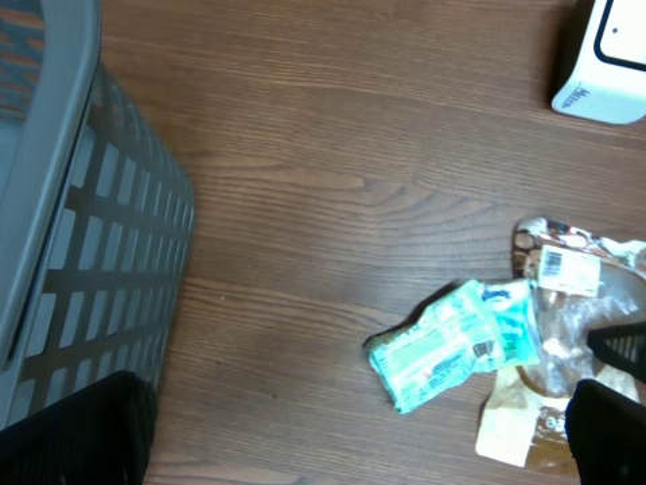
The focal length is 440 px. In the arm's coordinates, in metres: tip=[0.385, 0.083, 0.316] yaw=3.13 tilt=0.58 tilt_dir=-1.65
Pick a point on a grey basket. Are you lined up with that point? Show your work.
Grey basket: pixel (61, 193)
Spot straight below the gripper: (339, 319)
Error right in the picture ~ -0.104 m
Error up in the picture ~ 0.057 m
Picture right, in the arm's axes = (cos(yaw), sin(yaw)) = (cos(3.13), sin(3.13)) = (-1.000, 0.012)
Picture up, in the arm's axes = (-sin(yaw), cos(yaw)) = (-0.012, -1.000)
Move = error right * picture right + error up * picture up = -0.104 * (-1.000, 0.012) + 0.057 * (-0.012, -1.000) = (0.103, -0.058) m
Target = tip + move = (0.385, 0.083) + (0.103, -0.058) = (0.488, 0.025) m
Distance to move = sqrt(0.103**2 + (-0.058)**2) = 0.118 m
Lined up (within 0.02 m)? 0.118 >= 0.02, so no
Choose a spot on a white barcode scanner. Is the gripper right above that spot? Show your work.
White barcode scanner: pixel (629, 34)
Spot straight below the gripper: (339, 319)
Error right in the picture ~ 0.246 m
Error up in the picture ~ 0.250 m
Picture right, in the arm's axes = (cos(yaw), sin(yaw)) = (cos(3.13), sin(3.13)) = (-1.000, 0.012)
Picture up, in the arm's axes = (-sin(yaw), cos(yaw)) = (-0.012, -1.000)
Move = error right * picture right + error up * picture up = 0.246 * (-1.000, 0.012) + 0.250 * (-0.012, -1.000) = (-0.249, -0.247) m
Target = tip + move = (0.385, 0.083) + (-0.249, -0.247) = (0.136, -0.164) m
Distance to move = sqrt((-0.249)**2 + (-0.247)**2) = 0.351 m
Lined up (within 0.02 m)? 0.351 >= 0.02, so no
